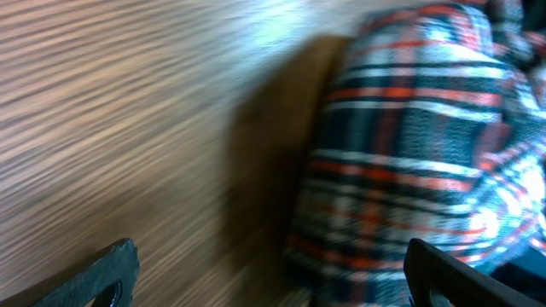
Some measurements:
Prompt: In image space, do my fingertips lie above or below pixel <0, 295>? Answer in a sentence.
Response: The fingertips appear above pixel <0, 295> in the image.

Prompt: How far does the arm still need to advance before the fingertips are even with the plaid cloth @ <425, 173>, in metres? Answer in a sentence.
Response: The forward distance from the fingertips along the approach axis to the plaid cloth @ <425, 173> is 0.021 m.

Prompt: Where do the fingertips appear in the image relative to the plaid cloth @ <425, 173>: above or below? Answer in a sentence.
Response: The fingertips appear below the plaid cloth @ <425, 173> in the image.

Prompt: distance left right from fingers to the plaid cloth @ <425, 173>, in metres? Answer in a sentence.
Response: Seen from the wrist camera, the plaid cloth @ <425, 173> is offset from the fingertips by 0.059 m right.

